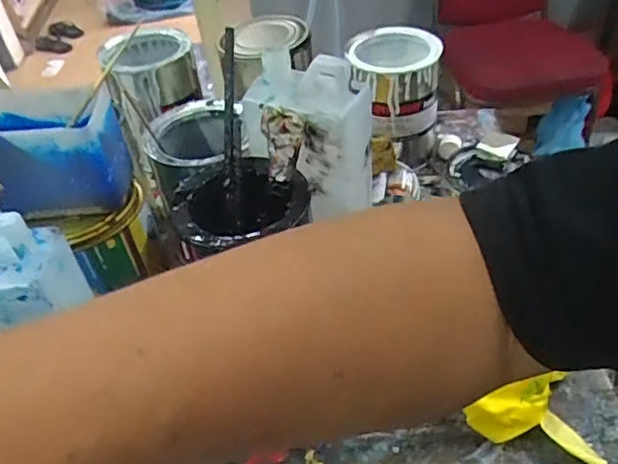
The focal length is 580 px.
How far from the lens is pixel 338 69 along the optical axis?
43.9cm

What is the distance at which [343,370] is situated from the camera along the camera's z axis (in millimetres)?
192

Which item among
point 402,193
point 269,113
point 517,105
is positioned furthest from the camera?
point 517,105

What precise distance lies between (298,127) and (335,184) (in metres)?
0.063

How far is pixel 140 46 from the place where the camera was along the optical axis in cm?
71.7

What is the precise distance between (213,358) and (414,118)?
54.7cm

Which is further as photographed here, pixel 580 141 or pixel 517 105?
pixel 580 141

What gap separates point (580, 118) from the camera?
6.346ft

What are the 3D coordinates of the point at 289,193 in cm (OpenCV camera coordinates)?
(-1.5, -3.0, 45.5)

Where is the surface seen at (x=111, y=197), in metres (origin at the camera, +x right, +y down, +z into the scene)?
(-0.148, -0.026, 0.437)

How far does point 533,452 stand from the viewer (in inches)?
17.65

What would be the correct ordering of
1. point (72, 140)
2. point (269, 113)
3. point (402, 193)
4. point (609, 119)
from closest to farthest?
point (72, 140)
point (269, 113)
point (402, 193)
point (609, 119)

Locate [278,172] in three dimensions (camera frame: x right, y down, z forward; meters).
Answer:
(-0.024, -0.047, 0.457)

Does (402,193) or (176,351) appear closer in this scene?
(176,351)

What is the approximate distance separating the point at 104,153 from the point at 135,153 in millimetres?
186

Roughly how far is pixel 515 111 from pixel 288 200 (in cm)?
152.4

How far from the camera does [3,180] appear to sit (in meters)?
0.422

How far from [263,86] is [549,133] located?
1.721 metres

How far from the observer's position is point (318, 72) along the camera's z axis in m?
0.450

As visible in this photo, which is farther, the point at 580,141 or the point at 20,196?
the point at 580,141

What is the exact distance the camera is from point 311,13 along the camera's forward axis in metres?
2.026

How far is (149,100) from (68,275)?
0.303m

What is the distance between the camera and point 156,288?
173 mm
